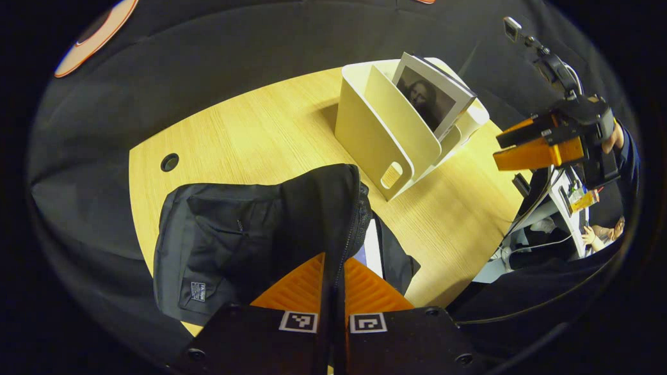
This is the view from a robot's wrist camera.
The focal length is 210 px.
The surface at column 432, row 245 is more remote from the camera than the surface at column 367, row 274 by twenty-nine centimetres.
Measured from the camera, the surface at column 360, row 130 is thirty-eight centimetres away.
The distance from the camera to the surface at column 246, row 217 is thirty-four centimetres.
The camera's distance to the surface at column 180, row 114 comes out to forty-four centimetres.
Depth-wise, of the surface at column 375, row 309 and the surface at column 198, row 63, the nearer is the surface at column 375, row 309.
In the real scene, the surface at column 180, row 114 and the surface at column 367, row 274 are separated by sixty-four centimetres, point to point.
